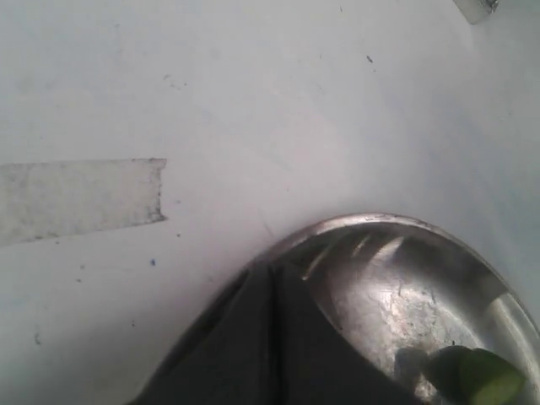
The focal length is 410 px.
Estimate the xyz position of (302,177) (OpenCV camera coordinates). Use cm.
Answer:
(1.3, -0.2, 16.5)

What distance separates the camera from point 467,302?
7.47 inches

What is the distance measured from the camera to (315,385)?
2.50 inches

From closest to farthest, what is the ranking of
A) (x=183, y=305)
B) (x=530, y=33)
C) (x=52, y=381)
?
(x=52, y=381) < (x=183, y=305) < (x=530, y=33)

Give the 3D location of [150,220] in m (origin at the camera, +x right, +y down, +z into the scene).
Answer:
(-0.035, 0.011, 0.124)

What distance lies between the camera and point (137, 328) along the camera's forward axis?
0.372 ft

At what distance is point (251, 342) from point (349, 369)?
0.019 metres

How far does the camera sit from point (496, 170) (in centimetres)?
26.3

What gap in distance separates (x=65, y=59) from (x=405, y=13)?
0.201 metres

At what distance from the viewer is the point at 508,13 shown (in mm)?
361

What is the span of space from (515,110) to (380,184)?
181 millimetres

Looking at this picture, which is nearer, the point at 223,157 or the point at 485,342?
the point at 223,157

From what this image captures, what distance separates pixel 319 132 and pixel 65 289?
11.4 cm

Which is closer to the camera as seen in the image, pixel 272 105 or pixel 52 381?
pixel 52 381

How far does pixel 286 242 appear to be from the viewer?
14.9 centimetres

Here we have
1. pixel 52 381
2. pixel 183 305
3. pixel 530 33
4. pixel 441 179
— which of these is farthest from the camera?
pixel 530 33

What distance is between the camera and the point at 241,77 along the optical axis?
161 millimetres

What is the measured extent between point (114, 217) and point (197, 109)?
48 mm

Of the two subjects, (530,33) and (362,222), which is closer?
(362,222)

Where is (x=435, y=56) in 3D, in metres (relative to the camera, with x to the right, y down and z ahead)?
(0.103, -0.079, 0.258)

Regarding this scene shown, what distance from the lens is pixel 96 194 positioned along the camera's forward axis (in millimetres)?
117

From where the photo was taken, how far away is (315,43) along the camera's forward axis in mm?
193

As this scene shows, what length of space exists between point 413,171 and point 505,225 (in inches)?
3.30
